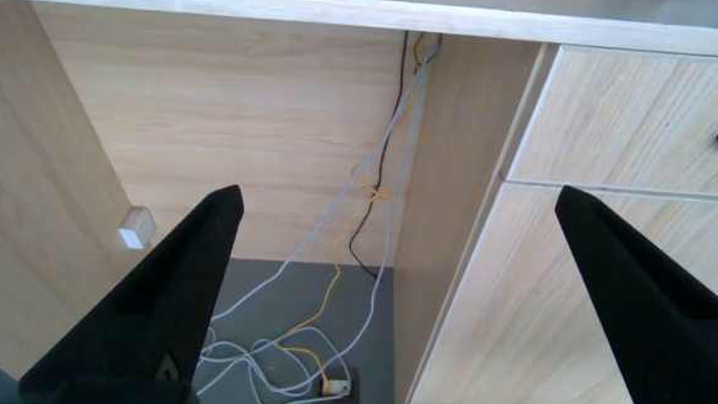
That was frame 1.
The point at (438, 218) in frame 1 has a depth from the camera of 68.3cm.
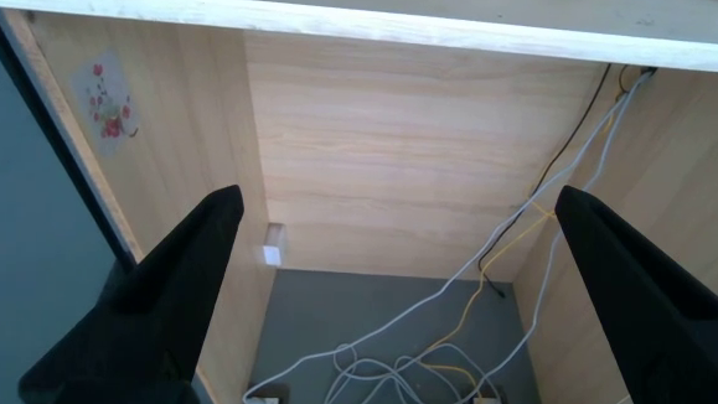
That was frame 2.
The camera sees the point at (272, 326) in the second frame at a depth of 119.6cm.
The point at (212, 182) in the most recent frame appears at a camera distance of 70.2cm.
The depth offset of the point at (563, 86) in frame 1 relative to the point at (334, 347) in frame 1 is -82.5cm.
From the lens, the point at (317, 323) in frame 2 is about 120.5cm away.
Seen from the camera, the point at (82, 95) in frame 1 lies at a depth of 96.1cm.
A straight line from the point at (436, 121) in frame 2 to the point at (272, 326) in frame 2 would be 73.1cm long.
